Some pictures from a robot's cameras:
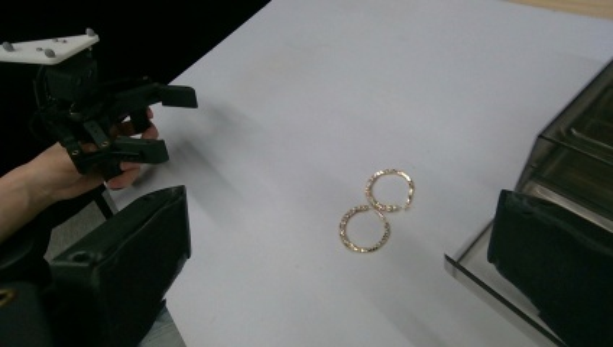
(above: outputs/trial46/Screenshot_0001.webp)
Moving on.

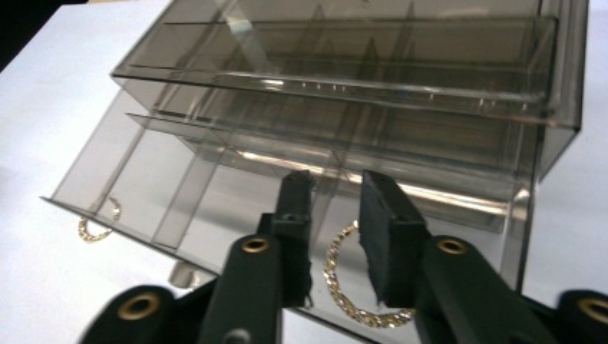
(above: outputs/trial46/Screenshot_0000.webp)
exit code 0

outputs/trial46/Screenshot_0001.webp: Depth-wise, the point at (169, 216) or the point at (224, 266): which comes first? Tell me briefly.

Looks like the point at (169, 216).

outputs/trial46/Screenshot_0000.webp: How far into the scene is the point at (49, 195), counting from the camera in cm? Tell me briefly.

The point at (49, 195) sits about 32.6 cm away.

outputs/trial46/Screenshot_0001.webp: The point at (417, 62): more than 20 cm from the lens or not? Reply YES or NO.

YES

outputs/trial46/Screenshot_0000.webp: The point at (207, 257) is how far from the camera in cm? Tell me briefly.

That's 23.1 cm.

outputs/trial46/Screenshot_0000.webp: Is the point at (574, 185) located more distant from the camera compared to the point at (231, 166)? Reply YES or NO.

NO

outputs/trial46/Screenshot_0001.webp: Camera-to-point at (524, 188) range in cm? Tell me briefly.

I'd say 20.4 cm.

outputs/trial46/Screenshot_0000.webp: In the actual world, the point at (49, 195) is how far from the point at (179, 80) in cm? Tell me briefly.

They're about 26.5 cm apart.

